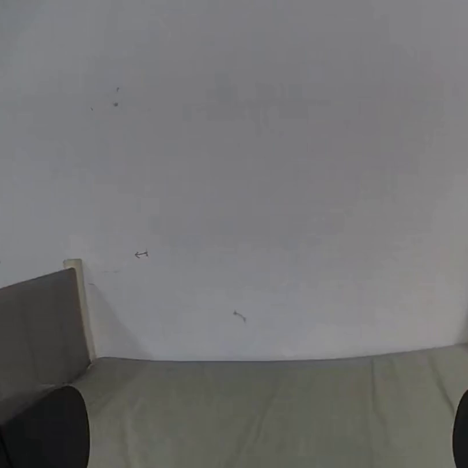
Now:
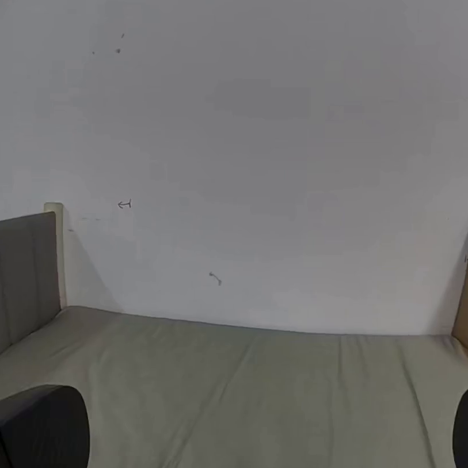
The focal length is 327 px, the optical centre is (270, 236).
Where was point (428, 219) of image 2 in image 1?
[442, 227]
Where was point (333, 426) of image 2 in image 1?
[371, 449]
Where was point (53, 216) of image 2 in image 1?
[73, 272]
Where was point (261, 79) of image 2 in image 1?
[258, 115]
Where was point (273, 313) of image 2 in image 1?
[301, 343]
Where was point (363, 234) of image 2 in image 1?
[380, 252]
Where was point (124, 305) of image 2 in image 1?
[152, 352]
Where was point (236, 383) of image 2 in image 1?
[271, 417]
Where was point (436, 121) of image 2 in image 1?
[436, 129]
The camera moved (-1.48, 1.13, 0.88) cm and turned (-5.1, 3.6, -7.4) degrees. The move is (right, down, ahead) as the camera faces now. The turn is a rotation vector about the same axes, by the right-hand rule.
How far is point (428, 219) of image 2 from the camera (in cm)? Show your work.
Same point in image 1: (442, 227)
Lens distortion: too large to triangulate
Estimated depth: about 106.5 cm
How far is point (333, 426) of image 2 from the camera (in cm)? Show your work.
Same point in image 1: (371, 449)
Lens distortion: too large to triangulate
Estimated depth: about 62.0 cm
